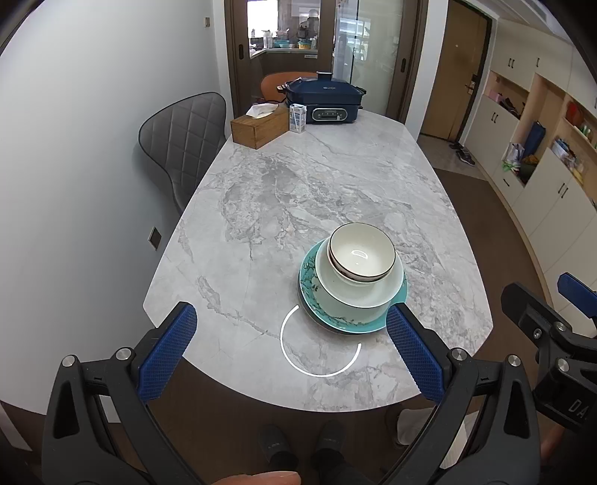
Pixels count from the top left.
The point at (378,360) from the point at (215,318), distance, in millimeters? About 306 millimeters, straight-line.
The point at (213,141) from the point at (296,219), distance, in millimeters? About 740 millimeters, straight-line.
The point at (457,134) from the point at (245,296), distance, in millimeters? About 3804 millimeters, straight-line.
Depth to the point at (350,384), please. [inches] Its depth is about 12.7 inches.
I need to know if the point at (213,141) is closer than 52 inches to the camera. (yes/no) yes
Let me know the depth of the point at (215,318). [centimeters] 39.6 centimeters.
